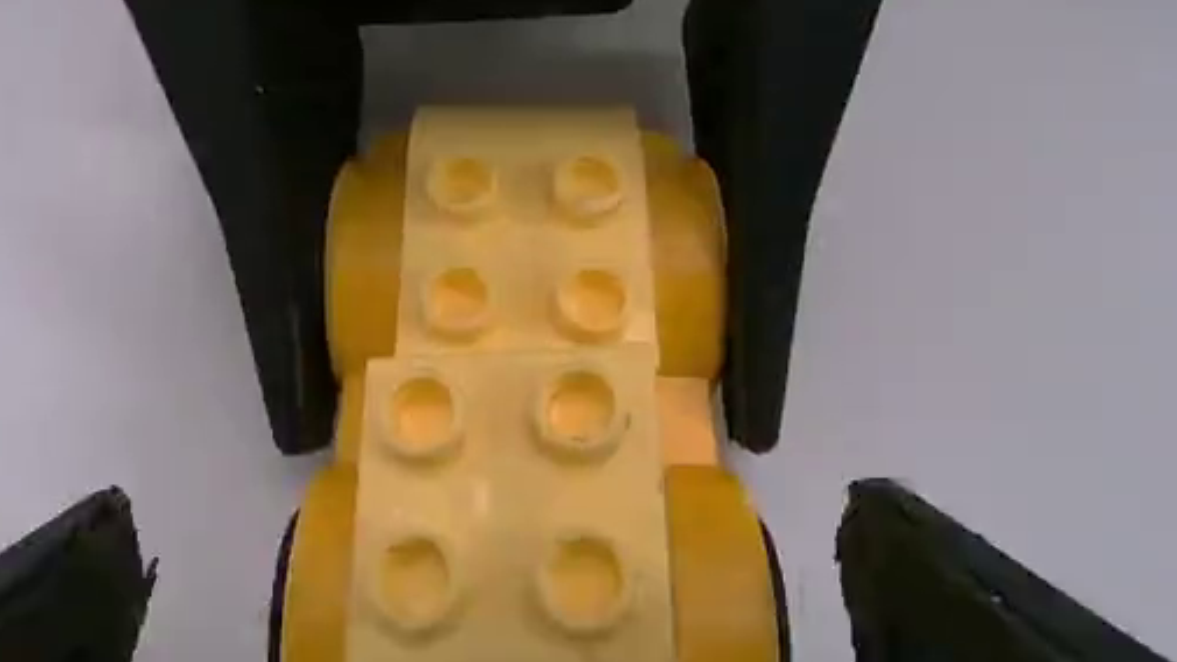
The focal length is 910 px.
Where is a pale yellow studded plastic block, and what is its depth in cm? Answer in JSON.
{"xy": [511, 632], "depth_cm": 9.1}
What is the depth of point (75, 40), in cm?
18.5
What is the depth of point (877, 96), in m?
0.18
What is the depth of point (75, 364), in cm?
15.0
